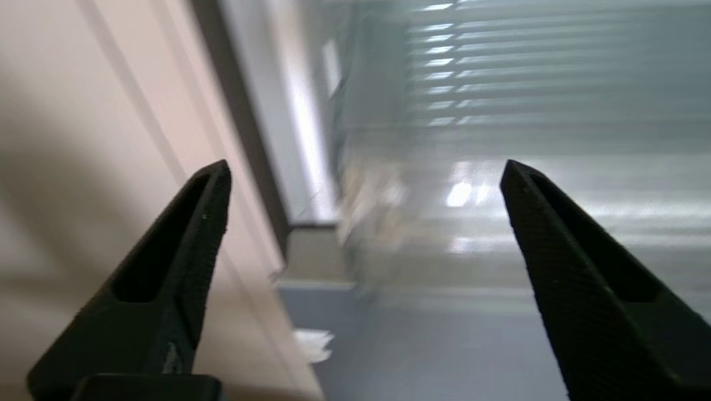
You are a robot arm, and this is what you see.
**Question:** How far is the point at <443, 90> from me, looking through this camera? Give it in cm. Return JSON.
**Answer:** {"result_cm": 33.5}

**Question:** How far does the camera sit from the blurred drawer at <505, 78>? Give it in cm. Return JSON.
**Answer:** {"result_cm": 33.0}

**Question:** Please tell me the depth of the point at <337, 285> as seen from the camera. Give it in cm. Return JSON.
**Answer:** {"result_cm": 39.0}

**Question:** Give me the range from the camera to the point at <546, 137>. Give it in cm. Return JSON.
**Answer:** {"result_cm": 35.6}

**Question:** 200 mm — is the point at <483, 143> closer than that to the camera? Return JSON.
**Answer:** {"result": false}

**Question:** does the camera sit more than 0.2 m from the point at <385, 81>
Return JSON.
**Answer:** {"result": true}

